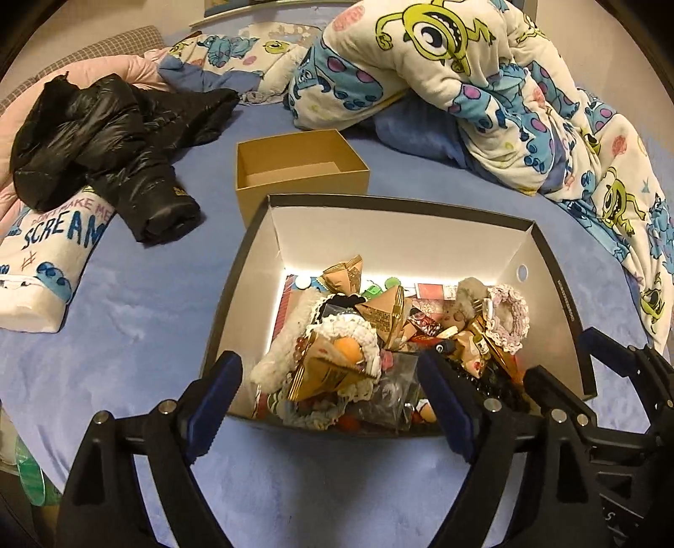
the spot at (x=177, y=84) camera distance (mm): 679
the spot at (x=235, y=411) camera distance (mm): 186
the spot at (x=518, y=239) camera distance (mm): 247
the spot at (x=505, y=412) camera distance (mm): 63
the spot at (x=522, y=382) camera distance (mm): 208
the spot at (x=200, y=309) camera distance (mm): 296
